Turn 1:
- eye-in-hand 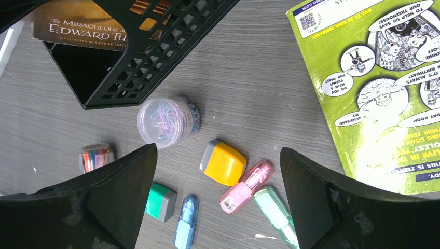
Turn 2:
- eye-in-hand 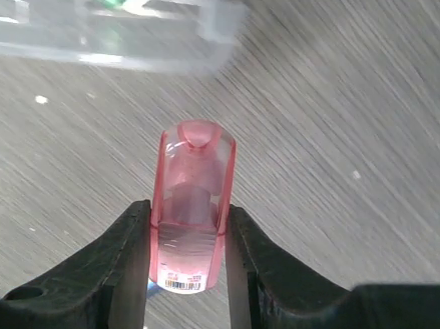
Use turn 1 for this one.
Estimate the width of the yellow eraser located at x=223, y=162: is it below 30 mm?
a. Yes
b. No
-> b.
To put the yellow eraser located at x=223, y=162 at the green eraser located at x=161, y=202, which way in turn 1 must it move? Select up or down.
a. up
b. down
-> b.
